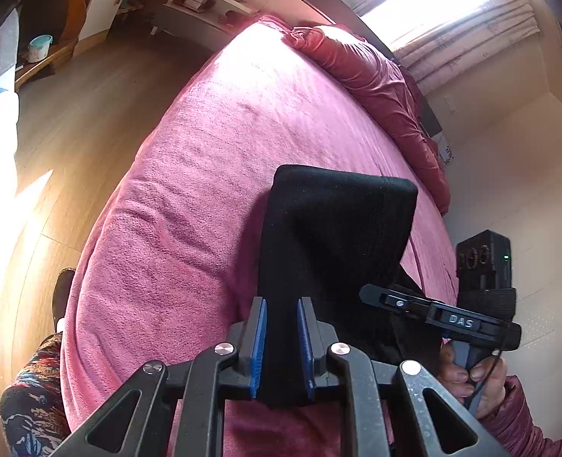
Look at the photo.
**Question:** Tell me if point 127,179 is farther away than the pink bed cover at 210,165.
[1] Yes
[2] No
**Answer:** [2]

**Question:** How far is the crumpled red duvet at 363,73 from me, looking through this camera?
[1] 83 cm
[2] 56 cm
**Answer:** [1]

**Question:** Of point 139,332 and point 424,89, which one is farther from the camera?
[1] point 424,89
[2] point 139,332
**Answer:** [1]

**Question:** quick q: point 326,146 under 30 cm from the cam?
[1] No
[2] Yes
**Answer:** [1]

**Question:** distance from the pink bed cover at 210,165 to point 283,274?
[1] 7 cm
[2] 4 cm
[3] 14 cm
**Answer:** [3]

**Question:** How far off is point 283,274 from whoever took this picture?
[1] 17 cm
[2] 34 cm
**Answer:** [1]

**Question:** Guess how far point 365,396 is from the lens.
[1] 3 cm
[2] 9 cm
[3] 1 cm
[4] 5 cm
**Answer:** [4]

